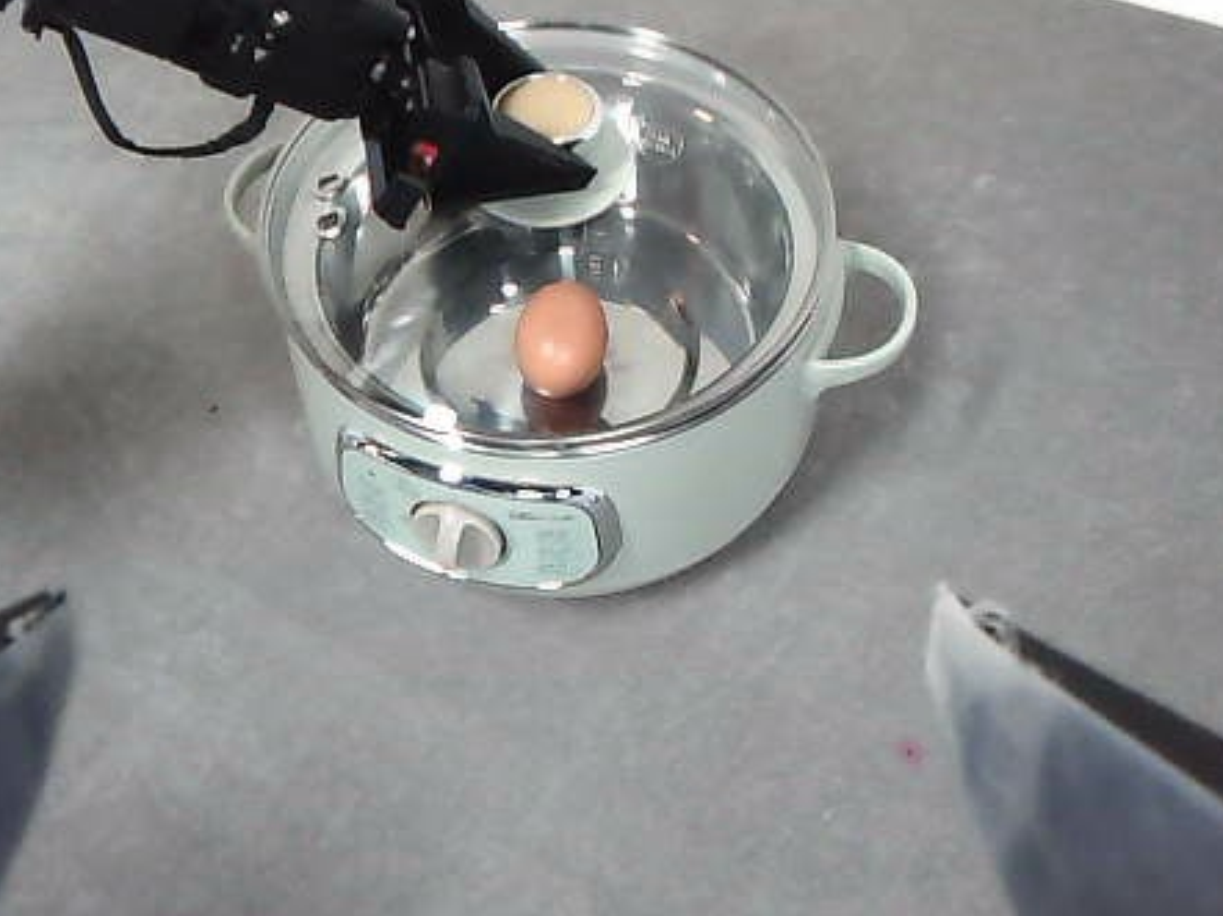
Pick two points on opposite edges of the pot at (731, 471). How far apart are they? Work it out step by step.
Physical span ≈ 24.6 cm
Opposite edges: (314, 441), (828, 177)
Apparent span = √((828 - 314)² + (441 - 177)²) = 578 px
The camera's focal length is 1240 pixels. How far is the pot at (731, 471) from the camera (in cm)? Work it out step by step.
Distance = focal length × physical span / apparent span = 1240 × 24.6 / 578 = 52.8 cm
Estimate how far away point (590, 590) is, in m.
0.54
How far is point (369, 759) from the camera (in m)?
0.53
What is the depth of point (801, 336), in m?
0.49
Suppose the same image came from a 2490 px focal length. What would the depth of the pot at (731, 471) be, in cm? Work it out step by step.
Distance = focal length × physical span / apparent span = 2490 × 24.6 / 578 = 106.0 cm
